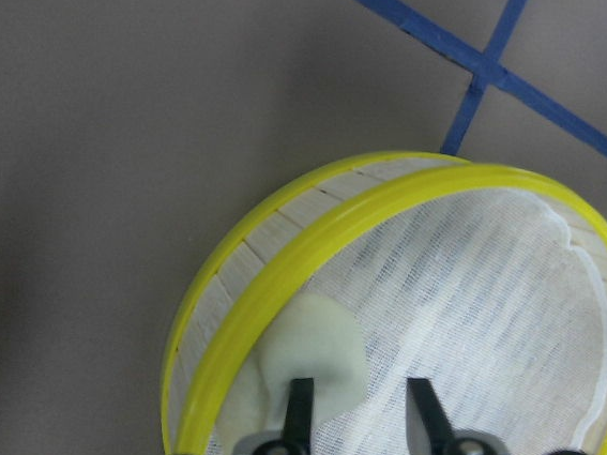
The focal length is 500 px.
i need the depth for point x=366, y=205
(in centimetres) 16.3 centimetres
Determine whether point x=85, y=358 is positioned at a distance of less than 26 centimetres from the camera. yes
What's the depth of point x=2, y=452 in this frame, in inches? 7.9 inches
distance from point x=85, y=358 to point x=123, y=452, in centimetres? 4.9 centimetres
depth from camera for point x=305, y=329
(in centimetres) 17.0 centimetres
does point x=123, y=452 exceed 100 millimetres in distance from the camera yes
